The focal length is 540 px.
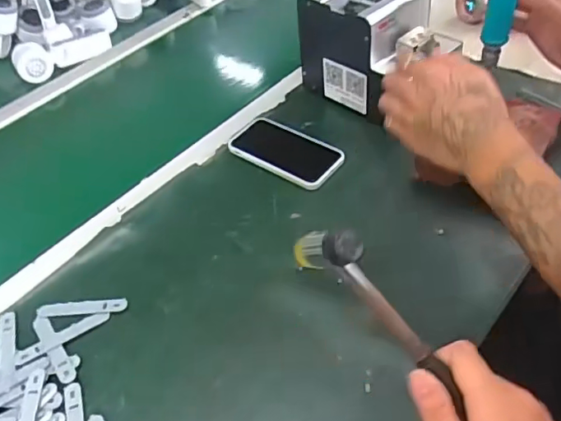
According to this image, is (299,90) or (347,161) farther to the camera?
(299,90)

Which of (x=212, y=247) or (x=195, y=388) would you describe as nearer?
(x=195, y=388)

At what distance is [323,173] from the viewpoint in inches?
26.22

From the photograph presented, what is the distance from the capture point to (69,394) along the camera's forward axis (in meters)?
0.496

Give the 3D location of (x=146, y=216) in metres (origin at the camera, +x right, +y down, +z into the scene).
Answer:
(-0.158, 0.007, 0.638)

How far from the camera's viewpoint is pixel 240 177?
672 mm

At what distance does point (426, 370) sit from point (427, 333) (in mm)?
163

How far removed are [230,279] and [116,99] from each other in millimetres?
706

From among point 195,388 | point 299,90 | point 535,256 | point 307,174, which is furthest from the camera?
point 299,90

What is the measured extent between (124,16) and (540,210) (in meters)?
0.885

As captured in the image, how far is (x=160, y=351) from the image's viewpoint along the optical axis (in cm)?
52.7

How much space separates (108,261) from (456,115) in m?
0.396

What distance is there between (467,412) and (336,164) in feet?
1.220

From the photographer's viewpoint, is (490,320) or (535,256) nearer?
(535,256)

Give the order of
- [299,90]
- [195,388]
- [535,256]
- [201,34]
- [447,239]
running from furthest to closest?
[201,34], [299,90], [447,239], [195,388], [535,256]

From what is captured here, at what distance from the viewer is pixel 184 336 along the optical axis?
0.538m

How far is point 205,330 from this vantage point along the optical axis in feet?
1.781

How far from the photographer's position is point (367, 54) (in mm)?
669

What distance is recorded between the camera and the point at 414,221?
606 millimetres

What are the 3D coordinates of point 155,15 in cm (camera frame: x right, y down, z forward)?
(-25.1, -39.3, 109.0)

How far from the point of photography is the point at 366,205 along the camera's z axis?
25.09 inches

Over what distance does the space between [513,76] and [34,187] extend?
897 millimetres

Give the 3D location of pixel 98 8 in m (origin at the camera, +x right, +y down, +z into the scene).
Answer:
(-0.344, -0.382, 1.024)
